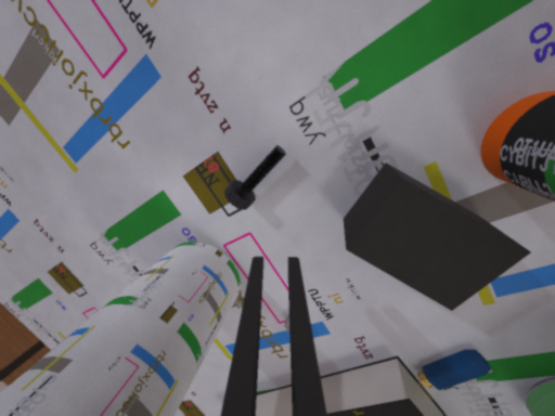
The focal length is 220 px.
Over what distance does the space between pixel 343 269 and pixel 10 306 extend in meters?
0.43

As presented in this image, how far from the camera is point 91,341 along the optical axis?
0.318 feet

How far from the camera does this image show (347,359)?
0.628 ft

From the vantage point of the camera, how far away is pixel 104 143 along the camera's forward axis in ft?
0.54

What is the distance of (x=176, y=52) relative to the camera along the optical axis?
0.13 m

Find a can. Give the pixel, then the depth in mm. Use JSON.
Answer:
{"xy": [136, 343], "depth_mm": 101}

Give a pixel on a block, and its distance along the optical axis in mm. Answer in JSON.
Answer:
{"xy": [427, 238], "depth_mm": 100}

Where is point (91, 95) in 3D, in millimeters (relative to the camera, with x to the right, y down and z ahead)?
(-126, -76, 152)

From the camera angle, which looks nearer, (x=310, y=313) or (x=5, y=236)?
(x=310, y=313)

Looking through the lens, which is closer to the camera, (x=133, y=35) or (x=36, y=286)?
(x=133, y=35)

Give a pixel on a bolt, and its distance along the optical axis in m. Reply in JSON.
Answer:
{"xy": [243, 191], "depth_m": 0.139}

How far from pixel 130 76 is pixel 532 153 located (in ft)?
0.68

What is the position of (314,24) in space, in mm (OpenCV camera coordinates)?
(18, -90, 110)

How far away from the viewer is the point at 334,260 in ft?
0.52

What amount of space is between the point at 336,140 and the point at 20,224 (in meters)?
0.31

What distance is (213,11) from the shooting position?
0.387 feet

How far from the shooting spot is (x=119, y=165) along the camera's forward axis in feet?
0.55

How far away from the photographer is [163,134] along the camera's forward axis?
0.15 meters

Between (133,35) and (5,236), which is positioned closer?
(133,35)

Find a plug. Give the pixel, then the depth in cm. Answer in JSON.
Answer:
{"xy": [454, 369], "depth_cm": 15.7}

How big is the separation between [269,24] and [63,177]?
0.20 meters
